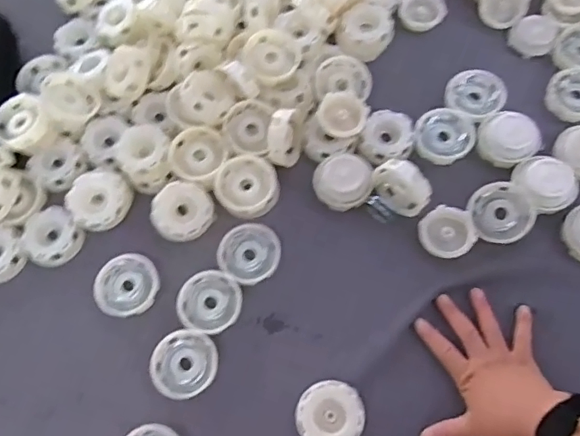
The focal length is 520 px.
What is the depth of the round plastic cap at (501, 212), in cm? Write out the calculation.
Opposite edges: (466, 209), (535, 209)
Real size ≈ 6.9 cm
Size in pixels = 535 − 466 = 69 px
Distance from the camera = focal length × real size ÷ size in pixels = 520 × 6.9 ÷ 69 = 52.0 cm
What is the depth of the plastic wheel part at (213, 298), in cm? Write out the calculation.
Opposite edges: (176, 302), (242, 302)
Real size ≈ 6.7 cm
Size in pixels = 242 − 176 = 66 px
Distance from the camera = focal length × real size ÷ size in pixels = 520 × 6.7 ÷ 66 = 52.8 cm
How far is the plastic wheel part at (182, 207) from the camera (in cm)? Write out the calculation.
Opposite edges: (150, 214), (215, 214)
Real size ≈ 6.9 cm
Size in pixels = 215 − 150 = 65 px
Distance from the camera = focal length × real size ÷ size in pixels = 520 × 6.9 ÷ 65 = 55.2 cm
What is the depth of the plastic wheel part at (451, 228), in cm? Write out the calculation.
Opposite edges: (417, 231), (476, 231)
Real size ≈ 6.0 cm
Size in pixels = 476 − 417 = 59 px
Distance from the camera = focal length × real size ÷ size in pixels = 520 × 6.0 ÷ 59 = 52.9 cm
